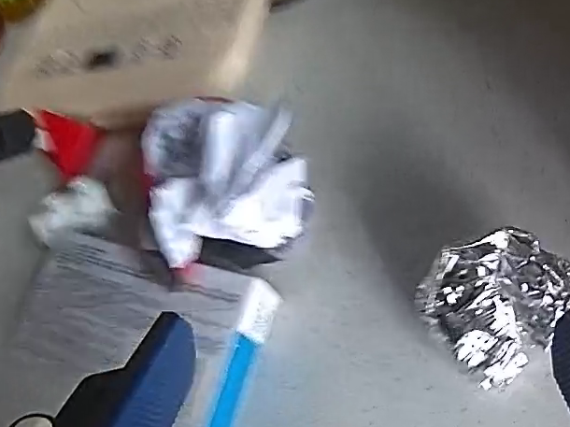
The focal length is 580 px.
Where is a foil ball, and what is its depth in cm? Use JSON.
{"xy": [498, 306], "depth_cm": 16.4}
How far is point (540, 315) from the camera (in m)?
0.165
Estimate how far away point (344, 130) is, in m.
0.254
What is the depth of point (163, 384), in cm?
9.1
